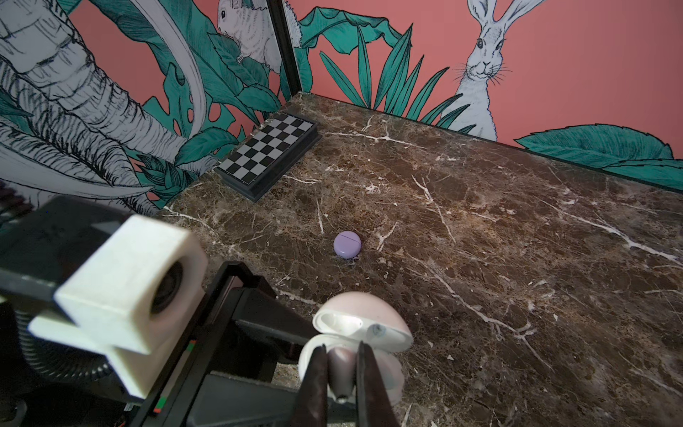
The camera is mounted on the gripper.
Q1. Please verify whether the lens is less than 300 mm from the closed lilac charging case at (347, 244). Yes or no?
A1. No

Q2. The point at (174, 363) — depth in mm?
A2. 122

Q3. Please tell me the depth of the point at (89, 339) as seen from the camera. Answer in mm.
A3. 79

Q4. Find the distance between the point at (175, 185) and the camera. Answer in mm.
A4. 609

